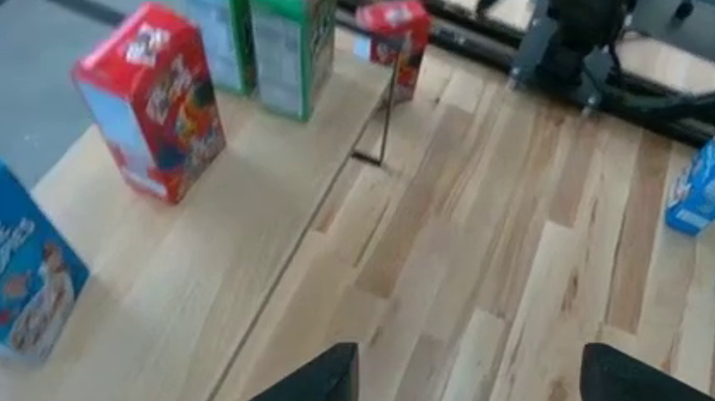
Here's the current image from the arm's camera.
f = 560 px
1. To blur out the red box at pixel [143, 74] for privacy, which half of the image should I blur, right or left?
left
2. If the right half of the photo were blacked out, could you still see the red box at pixel [143, 74]?
yes
